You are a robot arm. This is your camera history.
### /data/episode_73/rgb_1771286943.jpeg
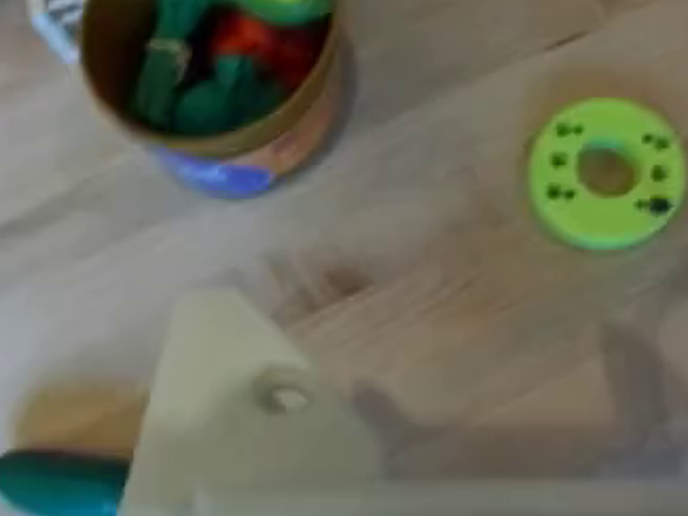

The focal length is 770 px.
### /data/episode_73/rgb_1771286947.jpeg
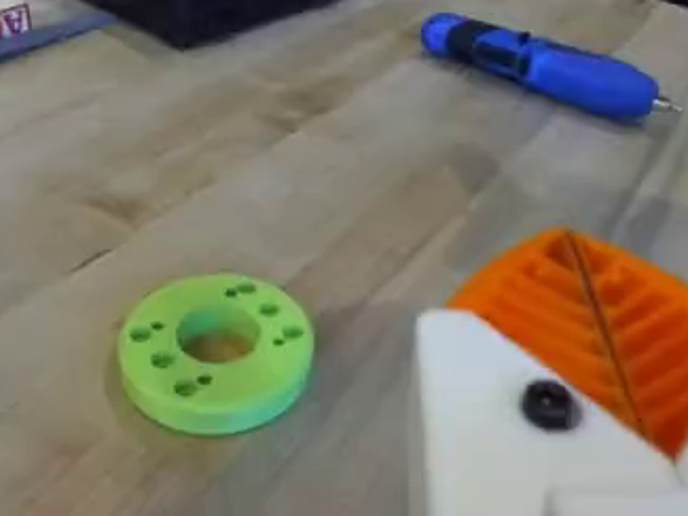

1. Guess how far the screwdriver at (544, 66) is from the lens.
62.6 cm
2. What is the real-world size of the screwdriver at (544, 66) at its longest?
20.8 cm
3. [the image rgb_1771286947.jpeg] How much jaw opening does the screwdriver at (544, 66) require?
4.2 cm
